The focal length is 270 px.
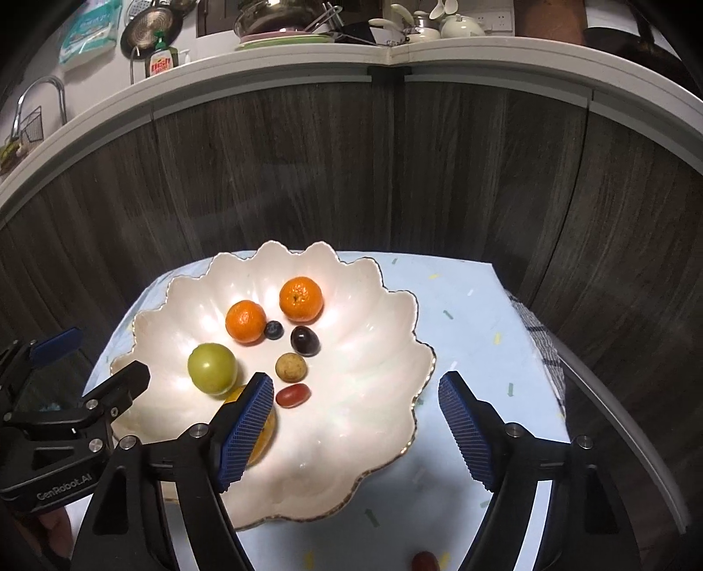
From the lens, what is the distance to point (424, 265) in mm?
370

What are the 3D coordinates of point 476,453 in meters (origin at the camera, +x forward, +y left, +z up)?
(0.073, -0.039, -0.050)

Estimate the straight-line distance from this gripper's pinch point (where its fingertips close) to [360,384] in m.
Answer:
0.110

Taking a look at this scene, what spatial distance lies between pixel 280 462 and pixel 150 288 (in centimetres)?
35.4

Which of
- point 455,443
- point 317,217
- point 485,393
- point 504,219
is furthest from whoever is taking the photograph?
point 317,217

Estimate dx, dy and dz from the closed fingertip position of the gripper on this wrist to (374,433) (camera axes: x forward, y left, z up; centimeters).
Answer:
(5.0, -1.2, -5.7)

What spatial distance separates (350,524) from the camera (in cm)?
15.1

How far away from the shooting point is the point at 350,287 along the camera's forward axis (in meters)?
0.278

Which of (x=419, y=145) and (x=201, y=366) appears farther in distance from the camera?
(x=419, y=145)

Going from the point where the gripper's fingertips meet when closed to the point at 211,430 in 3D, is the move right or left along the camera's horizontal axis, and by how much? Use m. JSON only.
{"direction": "left", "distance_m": 0.048}

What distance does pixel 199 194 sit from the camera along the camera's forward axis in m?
0.384

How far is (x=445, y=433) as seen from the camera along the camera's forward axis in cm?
20.0

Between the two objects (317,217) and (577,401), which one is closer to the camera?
(577,401)

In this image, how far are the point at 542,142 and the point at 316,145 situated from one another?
377 millimetres

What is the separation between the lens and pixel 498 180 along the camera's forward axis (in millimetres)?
322

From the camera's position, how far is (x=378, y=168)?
20.70 inches

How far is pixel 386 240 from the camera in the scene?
2.173ft

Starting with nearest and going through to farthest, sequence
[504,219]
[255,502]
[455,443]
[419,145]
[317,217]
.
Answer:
[255,502], [455,443], [504,219], [419,145], [317,217]

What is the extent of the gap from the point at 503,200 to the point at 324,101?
0.346 m

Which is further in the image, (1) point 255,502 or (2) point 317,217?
(2) point 317,217

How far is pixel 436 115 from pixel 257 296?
1.317 feet

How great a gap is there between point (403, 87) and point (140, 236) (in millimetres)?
559

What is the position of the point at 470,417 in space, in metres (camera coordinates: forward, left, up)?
(0.080, -0.039, -0.038)

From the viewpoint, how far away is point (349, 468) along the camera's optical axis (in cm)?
15.5

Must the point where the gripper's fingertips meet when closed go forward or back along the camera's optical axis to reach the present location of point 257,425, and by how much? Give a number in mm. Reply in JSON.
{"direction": "back", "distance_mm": 36}

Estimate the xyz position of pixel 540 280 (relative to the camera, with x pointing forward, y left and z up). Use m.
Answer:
(0.319, -0.261, 0.031)

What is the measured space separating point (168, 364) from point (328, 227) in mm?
424
